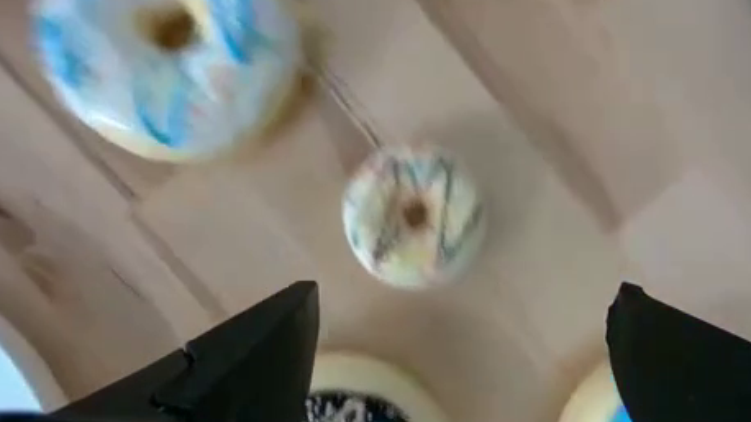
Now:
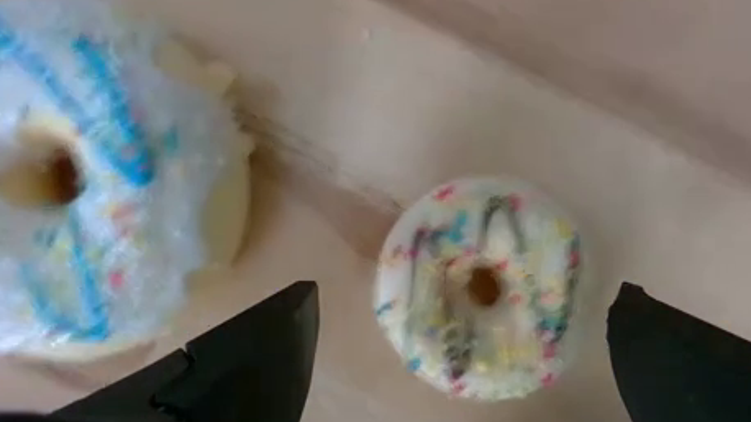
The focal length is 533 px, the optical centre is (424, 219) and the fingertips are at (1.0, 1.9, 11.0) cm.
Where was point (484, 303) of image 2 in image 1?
[411, 222]
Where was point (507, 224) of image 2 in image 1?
[445, 179]
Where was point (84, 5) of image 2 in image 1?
out of view
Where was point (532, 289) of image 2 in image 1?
[442, 224]
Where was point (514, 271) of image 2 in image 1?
[437, 210]
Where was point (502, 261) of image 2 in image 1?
[433, 202]
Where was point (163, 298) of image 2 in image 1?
[218, 136]
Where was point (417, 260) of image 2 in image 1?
[381, 178]
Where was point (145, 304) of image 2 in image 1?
[206, 135]
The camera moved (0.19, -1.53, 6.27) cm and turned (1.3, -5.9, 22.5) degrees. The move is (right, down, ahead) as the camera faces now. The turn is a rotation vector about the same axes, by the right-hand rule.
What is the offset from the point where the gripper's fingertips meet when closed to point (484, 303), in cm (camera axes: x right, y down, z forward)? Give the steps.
Match in image 1: (411, 222)
Lens distortion: small
Without the rotation = (411, 222) rotated by (-1.3, 5.9, -22.5) degrees = (469, 228)
Disparity in y = 228 − 303 = -75 px
Pixels from centre = 228 − 219 = 9 px
Depth = (focal length × move down − pixels from centre × move ahead) ÷ disparity = (533 × (-1.53) − 9 × 6.27) ÷ (-75) = (-815.49 − 56.43) ÷ (-75) = -871.92 ÷ (-75) = 11.6 cm
Right of the camera = (x − centre x) × depth ÷ focal length = (484 − 424) × 11.6 ÷ 533 = 1.3 cm
Down from the camera = (y − centre y) × depth ÷ focal length = (303 − 219) × 11.6 ÷ 533 = 1.8 cm
From the fingertips = (right, down, depth) − fingertips = (1.3, 1.8, 11.6) − (1.0, 1.9, 11.0) = (0.3, -0.1, 0.6) cm
Would closing now pinch that exact spot? maybe
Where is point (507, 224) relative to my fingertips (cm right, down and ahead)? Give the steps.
Match in image 1: (445, 179)
Lens distortion: small
Without the rotation = (445, 179) rotated by (-1.3, 5.9, -22.5) degrees = (484, 175)
Disparity in y = 175 − 224 = -49 px
Pixels from centre = 175 − 219 = -44 px
Depth = (focal length × move down − pixels from centre × move ahead) ÷ disparity = (533 × (-1.53) − (-44) × 6.27) ÷ (-49) = (-815.49 − (-275.88)) ÷ (-49) = -539.61 ÷ (-49) = 11.0 cm
Right of the camera = (x − centre x) × depth ÷ focal length = (507 − 424) × 11.0 ÷ 533 = 1.7 cm
Down from the camera = (y − centre y) × depth ÷ focal length = (224 − 219) × 11.0 ÷ 533 = 0.1 cm
From the fingertips = (right, down, depth) − fingertips = (1.7, 0.1, 11.0) − (1.0, 1.9, 11.0) = (0.7, -1.8, 0.0) cm
Would closing now pinch that exact spot? maybe
